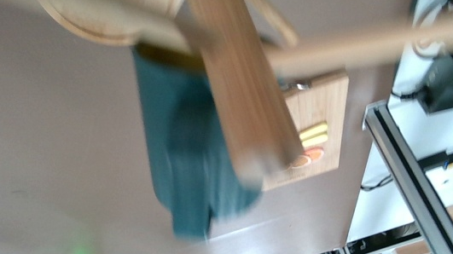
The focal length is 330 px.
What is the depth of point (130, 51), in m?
0.396
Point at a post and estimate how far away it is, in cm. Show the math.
Location: (238, 64)
Edges: (207, 74), (266, 57)
Apparent size = sqrt((266 - 207)^2 + (74 - 57)^2) = 61 px
Real size ≈ 2.5 cm
Distance = focal length * real size / apparent size = 330 * 2.5 / 61 = 13.5 cm
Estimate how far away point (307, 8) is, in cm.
40.9
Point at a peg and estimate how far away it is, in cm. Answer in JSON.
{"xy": [382, 43], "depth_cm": 15.3}
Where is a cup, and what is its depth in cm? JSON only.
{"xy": [187, 158], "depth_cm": 16.9}
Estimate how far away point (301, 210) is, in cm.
106.5
